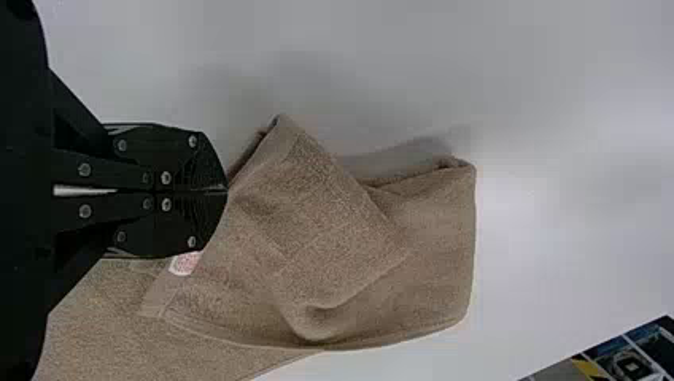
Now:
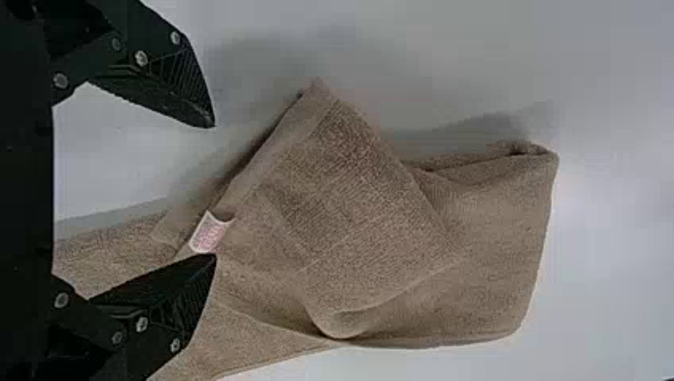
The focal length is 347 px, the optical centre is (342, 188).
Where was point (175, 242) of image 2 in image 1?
[153, 271]
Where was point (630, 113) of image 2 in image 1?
[527, 128]
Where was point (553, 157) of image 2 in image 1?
[472, 169]
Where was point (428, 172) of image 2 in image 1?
[374, 187]
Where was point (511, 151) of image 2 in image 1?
[438, 166]
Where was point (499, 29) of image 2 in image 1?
[419, 70]
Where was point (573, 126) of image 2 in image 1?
[486, 141]
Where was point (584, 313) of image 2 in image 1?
[519, 297]
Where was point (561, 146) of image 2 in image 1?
[480, 158]
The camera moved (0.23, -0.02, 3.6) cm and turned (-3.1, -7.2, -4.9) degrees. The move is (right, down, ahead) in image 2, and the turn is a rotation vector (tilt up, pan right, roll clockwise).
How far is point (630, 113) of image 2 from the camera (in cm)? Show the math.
Match in image 1: (527, 128)
Lens distortion: small
Corrected for the turn = (527, 128) rotated by (3.1, 7.2, 4.9) degrees = (596, 122)
Parallax in x = 596 - 630 = -34 px
Pixels from centre = 596 - 342 = 254 px
Depth = (focal length * move right - pixels from centre * move ahead) / parallax = (347 * 0.23 - 254 * 3.6) / (-34) = (79.81 - 914.4) / (-34) = -834.59 / (-34) = 24.5 cm
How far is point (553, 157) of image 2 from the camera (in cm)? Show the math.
Match in image 1: (472, 169)
Lens distortion: small
Corrected for the turn = (472, 169) rotated by (3.1, 7.2, 4.9) degrees = (527, 162)
Parallax in x = 527 - 553 = -26 px
Pixels from centre = 527 - 342 = 185 px
Depth = (focal length * move right - pixels from centre * move ahead) / parallax = (347 * 0.23 - 185 * 3.6) / (-26) = (79.81 - 666) / (-26) = -586.19 / (-26) = 22.5 cm
